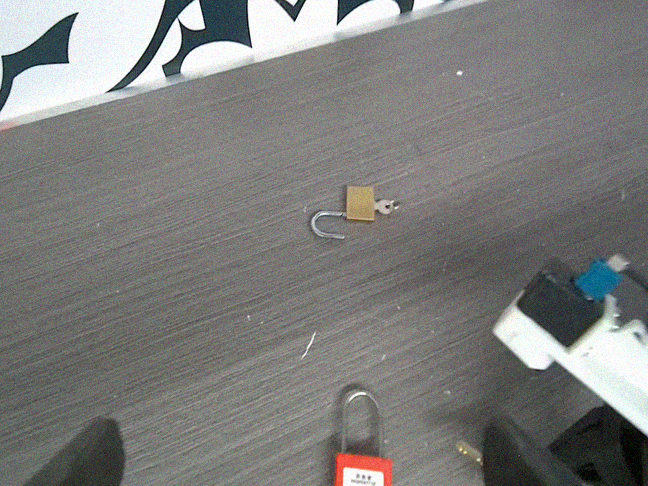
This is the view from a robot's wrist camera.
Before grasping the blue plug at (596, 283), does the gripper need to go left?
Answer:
no
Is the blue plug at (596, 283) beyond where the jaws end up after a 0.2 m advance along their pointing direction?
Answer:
no
